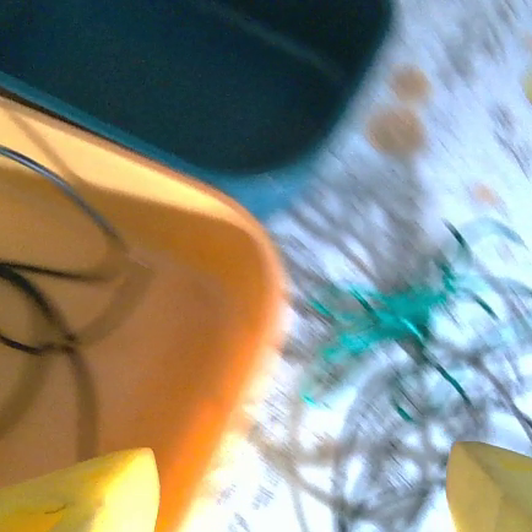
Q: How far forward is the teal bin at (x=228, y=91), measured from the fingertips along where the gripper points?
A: Approx. 24.5 cm
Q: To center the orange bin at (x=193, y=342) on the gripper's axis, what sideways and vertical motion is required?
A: Left by 5.2 cm / down by 5.2 cm
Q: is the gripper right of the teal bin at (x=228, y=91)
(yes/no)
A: Yes
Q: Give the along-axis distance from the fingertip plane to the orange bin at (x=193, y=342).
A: Approx. 13.3 cm
